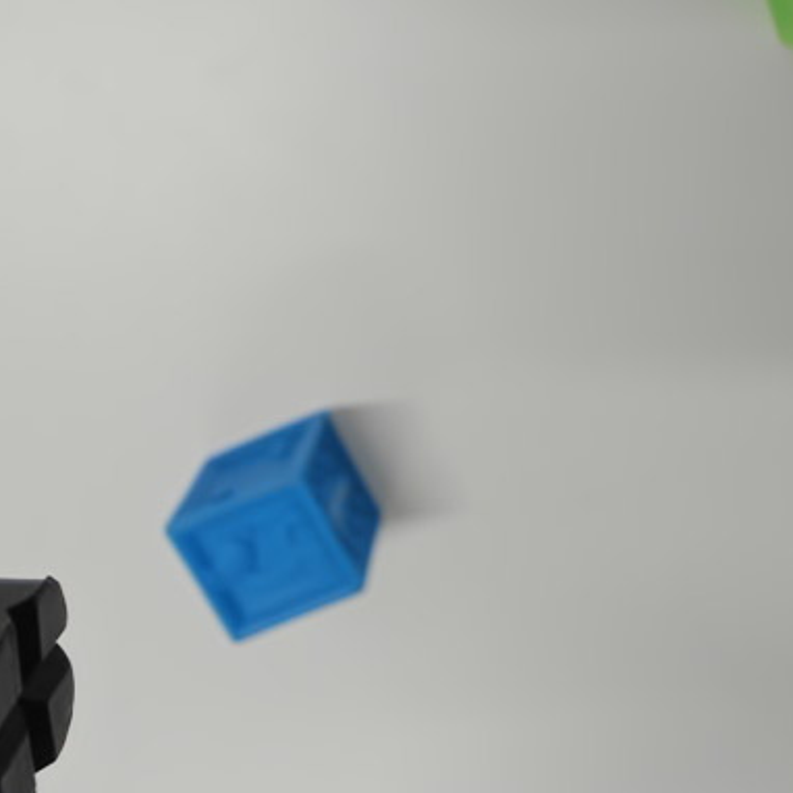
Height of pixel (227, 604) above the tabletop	4.8 centimeters
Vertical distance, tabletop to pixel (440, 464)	0.0 centimeters
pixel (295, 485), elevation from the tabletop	5.1 centimeters
